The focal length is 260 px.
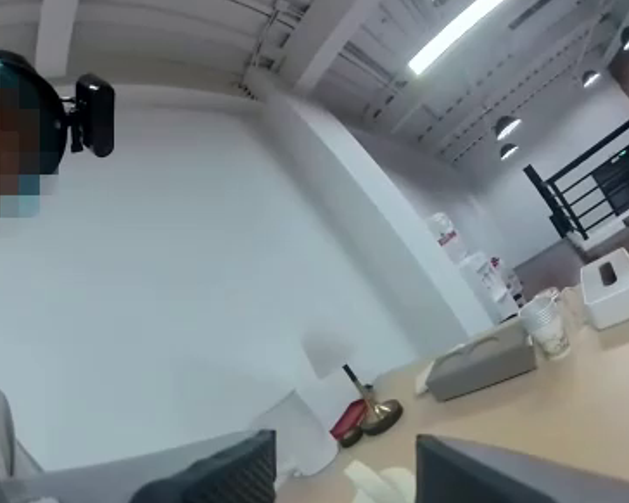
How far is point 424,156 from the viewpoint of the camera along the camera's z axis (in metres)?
4.444

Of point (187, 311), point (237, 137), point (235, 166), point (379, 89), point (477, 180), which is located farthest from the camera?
point (477, 180)

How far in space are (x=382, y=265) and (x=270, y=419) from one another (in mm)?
1051

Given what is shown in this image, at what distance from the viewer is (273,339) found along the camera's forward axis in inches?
34.87

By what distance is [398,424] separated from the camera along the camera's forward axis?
534 mm

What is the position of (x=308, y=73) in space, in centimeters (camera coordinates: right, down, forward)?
(-6.4, -129.0, 179.3)

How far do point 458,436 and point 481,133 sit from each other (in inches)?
229.36

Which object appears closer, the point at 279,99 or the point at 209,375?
the point at 209,375

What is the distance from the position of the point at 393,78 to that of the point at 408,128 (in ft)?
4.448

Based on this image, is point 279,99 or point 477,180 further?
point 477,180

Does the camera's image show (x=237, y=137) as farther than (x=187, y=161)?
Yes

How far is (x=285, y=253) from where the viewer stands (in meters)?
1.183

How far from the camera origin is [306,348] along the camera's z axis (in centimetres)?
65.3

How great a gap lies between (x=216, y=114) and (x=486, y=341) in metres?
1.825

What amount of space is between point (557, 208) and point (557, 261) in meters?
0.893

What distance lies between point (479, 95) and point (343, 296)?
16.023ft

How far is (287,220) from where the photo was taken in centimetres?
133.2

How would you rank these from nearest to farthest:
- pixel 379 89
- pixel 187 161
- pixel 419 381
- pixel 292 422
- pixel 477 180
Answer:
pixel 292 422 → pixel 419 381 → pixel 187 161 → pixel 379 89 → pixel 477 180

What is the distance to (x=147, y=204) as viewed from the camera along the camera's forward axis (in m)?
0.946

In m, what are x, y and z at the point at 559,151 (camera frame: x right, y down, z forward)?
(4.612, -2.226, 3.861)

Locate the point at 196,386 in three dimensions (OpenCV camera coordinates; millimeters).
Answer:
(-349, 370, 656)

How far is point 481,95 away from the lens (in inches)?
154.61

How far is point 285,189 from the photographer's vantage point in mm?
1490
